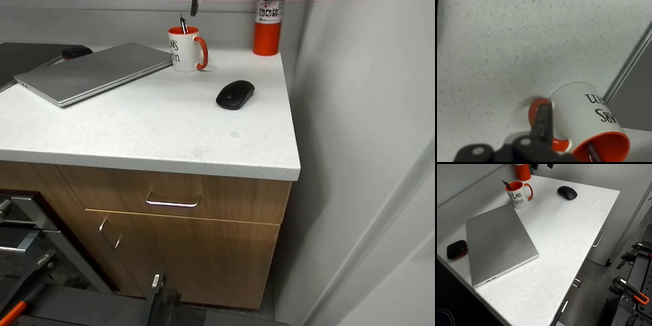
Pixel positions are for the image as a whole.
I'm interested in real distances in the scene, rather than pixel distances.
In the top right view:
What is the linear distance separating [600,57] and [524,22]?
4.57 inches

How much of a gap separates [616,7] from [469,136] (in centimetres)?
25.5

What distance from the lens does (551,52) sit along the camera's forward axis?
1.092 ft

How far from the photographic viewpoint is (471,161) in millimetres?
105

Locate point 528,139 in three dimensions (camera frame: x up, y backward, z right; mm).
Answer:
(-25, -118, -7)

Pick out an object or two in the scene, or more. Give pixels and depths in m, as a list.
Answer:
- pen [598, 160]: 0.341 m

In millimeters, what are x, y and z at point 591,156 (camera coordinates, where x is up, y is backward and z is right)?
(-97, -346, 61)

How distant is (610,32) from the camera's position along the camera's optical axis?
1.106 feet

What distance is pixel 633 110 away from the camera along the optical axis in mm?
415

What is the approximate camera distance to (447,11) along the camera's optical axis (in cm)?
27.5

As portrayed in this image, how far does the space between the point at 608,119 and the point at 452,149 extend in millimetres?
218

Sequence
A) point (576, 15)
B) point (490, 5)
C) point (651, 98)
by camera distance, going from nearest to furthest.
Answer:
point (490, 5) → point (576, 15) → point (651, 98)

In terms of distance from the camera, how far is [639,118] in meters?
0.430

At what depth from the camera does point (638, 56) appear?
0.358m

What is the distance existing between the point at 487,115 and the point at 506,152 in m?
0.256

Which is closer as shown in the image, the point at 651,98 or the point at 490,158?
the point at 490,158

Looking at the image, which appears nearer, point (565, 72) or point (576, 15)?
point (576, 15)

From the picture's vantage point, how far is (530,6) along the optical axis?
29.2 centimetres
